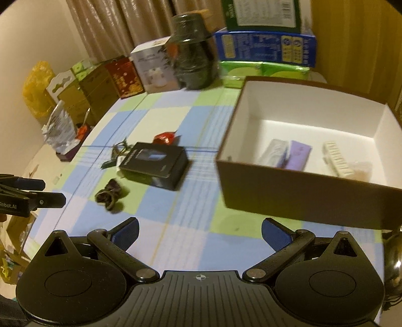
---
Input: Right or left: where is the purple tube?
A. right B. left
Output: A. right
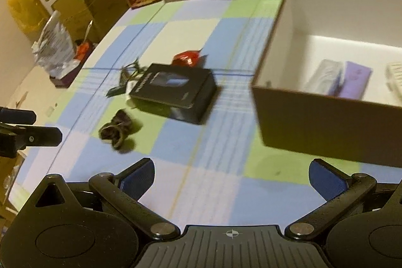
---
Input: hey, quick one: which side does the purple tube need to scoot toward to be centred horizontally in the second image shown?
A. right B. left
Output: B. left
